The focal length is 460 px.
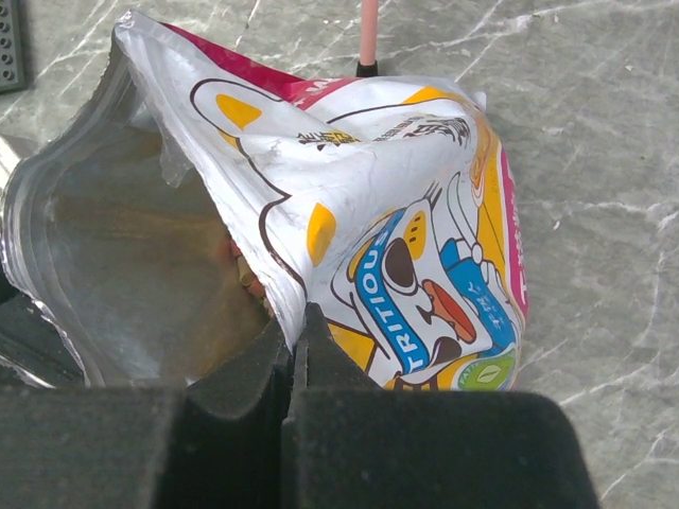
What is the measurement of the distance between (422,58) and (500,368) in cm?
29.7

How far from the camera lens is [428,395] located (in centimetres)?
3.3

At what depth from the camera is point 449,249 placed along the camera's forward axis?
226 mm

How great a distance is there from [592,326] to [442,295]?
258 mm

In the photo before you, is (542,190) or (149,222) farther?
(542,190)

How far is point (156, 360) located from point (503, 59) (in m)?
0.39

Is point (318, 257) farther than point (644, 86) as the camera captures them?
No

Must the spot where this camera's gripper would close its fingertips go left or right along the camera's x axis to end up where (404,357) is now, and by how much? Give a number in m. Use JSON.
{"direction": "right", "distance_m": 0.040}

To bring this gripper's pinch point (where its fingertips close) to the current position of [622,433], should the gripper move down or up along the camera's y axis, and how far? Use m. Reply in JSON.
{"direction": "down", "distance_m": 0.135}

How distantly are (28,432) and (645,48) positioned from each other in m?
0.52

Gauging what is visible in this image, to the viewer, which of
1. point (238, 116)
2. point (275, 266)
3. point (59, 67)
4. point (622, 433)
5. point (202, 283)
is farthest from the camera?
point (59, 67)

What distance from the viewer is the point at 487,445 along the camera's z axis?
31mm

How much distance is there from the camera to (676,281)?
1.331 feet

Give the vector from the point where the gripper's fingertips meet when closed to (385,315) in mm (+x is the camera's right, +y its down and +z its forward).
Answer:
(32, 7, 42)

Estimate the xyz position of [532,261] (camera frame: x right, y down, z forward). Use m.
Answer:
(0.169, 0.006, 0.412)

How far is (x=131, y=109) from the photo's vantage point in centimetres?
18.1

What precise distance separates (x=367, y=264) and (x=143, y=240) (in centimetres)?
11.0

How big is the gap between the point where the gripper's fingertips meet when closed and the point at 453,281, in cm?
10.2

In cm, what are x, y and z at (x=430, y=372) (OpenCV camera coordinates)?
(4.0, 5.3, 20.7)

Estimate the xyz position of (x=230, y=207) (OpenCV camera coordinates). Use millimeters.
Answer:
(-32, -14, 134)

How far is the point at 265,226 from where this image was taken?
0.437 ft

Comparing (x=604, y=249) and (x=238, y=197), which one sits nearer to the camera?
(x=238, y=197)

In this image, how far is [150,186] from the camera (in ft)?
0.69

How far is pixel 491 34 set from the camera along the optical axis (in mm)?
421

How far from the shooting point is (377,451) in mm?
31

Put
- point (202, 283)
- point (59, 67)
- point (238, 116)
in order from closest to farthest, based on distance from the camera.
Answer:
point (238, 116) < point (202, 283) < point (59, 67)

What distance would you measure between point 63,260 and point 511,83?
15.30 inches
